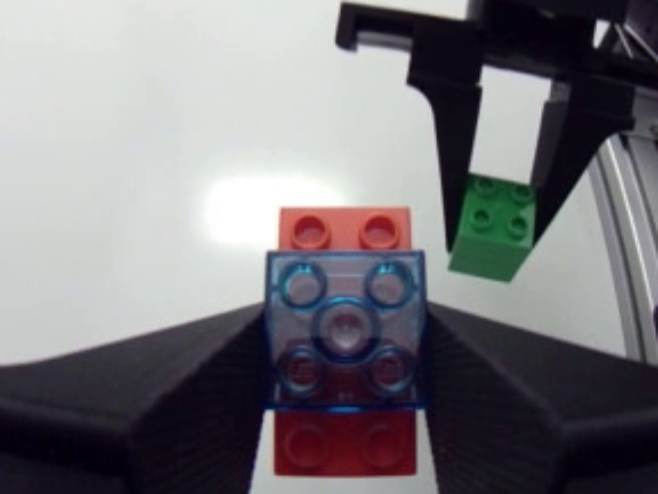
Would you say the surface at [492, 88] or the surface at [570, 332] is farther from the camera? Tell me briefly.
The surface at [492, 88] is further.
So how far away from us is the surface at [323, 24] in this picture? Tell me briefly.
Looks like 47.0 cm.
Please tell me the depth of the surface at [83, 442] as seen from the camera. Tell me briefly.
It's 3.9 cm away.
